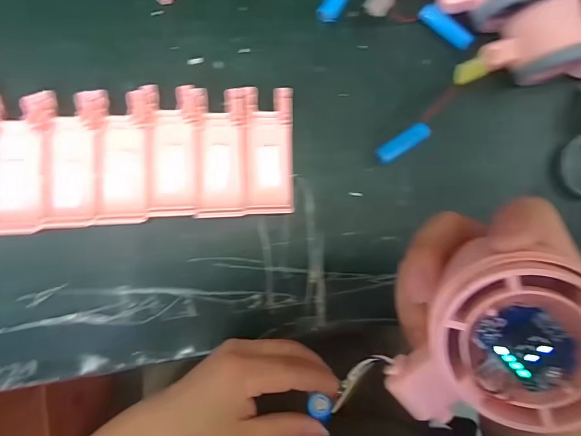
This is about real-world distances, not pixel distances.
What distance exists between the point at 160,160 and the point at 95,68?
0.304 ft

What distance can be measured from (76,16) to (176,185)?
0.534ft

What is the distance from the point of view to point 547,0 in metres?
0.307

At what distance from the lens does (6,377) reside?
0.923 feet

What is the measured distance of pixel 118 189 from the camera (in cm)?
29.8

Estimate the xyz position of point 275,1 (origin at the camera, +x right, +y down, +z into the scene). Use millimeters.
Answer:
(-13, -190, 326)

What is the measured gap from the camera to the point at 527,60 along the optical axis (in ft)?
1.025

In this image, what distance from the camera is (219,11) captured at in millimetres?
323

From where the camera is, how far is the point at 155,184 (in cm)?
30.2

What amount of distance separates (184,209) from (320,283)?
12.9cm

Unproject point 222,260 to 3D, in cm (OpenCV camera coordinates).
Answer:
(-5.7, 3.6, 31.2)

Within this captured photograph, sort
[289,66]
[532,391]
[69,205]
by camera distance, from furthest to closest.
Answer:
[289,66]
[69,205]
[532,391]

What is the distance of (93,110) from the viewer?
295 mm

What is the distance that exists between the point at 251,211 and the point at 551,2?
0.300 metres

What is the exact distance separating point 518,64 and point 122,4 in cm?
33.8

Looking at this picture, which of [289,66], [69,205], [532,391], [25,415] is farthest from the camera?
[25,415]

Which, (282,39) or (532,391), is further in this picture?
(282,39)

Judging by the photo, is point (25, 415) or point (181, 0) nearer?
point (181, 0)

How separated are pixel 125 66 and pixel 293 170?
16.4cm

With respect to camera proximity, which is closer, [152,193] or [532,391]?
[532,391]

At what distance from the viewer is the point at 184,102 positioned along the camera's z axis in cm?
30.5

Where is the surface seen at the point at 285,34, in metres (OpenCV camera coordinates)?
(-0.004, -0.160, 0.325)

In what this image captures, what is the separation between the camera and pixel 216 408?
0.213 metres
